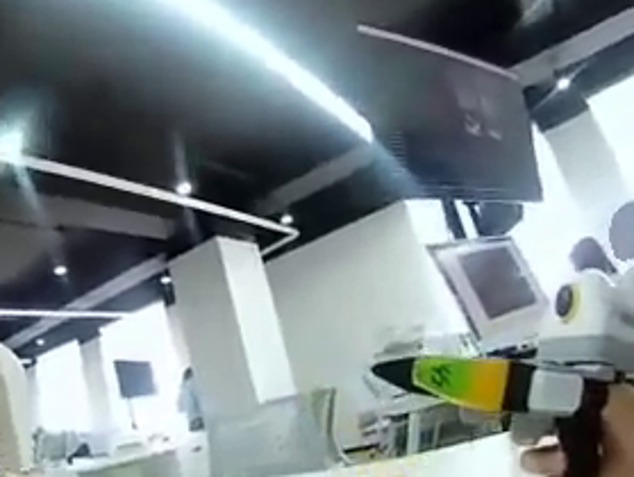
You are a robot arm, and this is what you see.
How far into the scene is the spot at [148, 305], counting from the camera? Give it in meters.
Around 5.184 meters.

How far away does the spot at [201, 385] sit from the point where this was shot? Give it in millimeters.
About 4065 millimeters from the camera.

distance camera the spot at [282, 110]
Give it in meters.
Roughly 3.462 meters from the viewpoint.

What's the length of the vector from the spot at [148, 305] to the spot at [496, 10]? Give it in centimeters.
Close to 461.1 centimeters.

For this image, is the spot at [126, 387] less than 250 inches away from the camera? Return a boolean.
True

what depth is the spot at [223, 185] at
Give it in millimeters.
The spot at [223, 185] sits about 4147 millimeters away.

